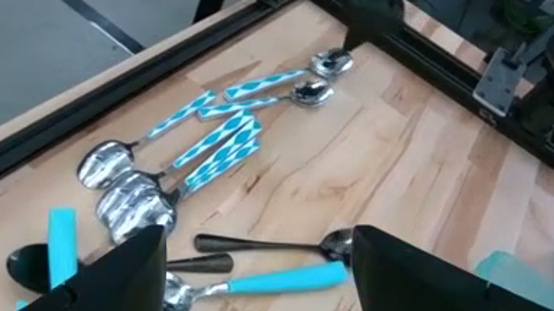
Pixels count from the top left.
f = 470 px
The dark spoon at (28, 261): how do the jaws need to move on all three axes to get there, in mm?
left: 140, down: 115, forward: 180

